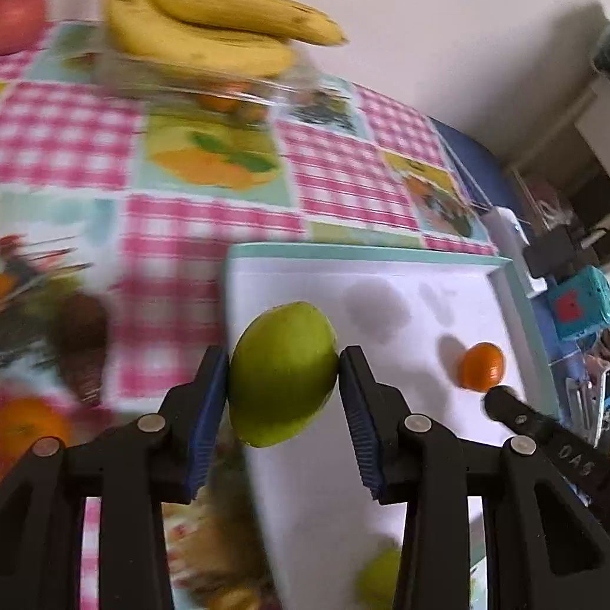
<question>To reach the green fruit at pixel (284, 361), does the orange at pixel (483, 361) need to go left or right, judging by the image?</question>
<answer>Left</answer>
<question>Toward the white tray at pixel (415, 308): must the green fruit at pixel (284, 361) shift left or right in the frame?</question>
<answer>Right</answer>
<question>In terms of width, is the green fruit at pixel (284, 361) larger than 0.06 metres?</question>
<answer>No</answer>
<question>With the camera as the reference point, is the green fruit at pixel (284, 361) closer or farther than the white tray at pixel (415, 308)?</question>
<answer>Closer</answer>
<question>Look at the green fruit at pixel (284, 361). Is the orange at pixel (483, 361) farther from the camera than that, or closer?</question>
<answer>Farther</answer>
